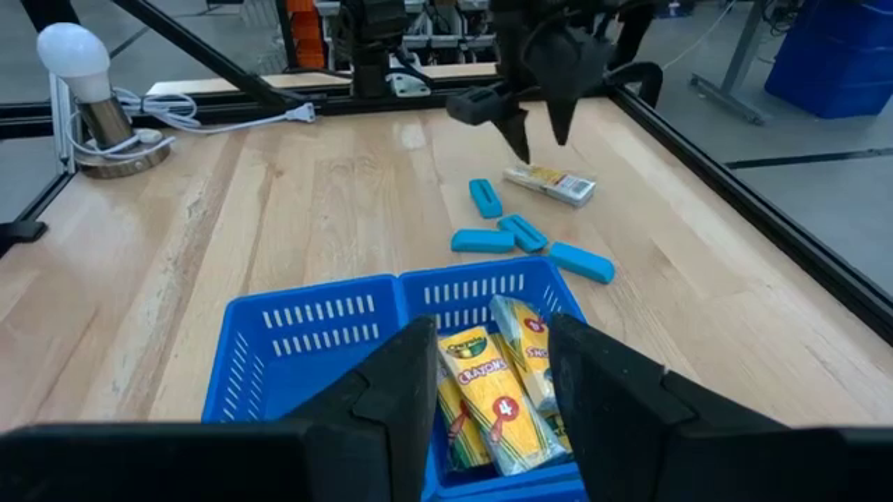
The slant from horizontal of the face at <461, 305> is 80 degrees.
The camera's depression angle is 39 degrees.
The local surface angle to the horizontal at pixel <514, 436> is 7 degrees.
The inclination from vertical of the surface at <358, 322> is 7 degrees.
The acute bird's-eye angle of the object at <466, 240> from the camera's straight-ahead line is 84 degrees.
